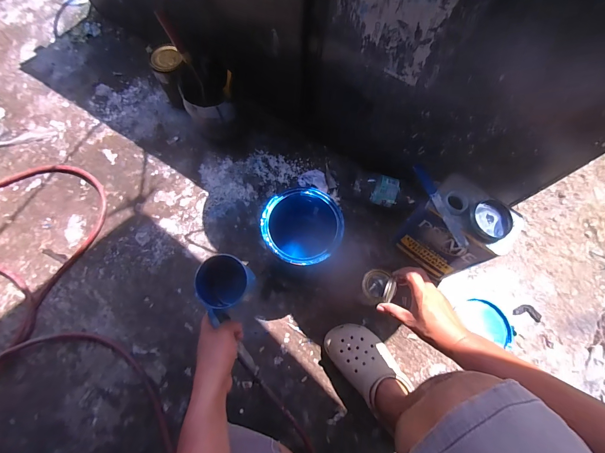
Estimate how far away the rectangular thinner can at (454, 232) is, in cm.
68.3
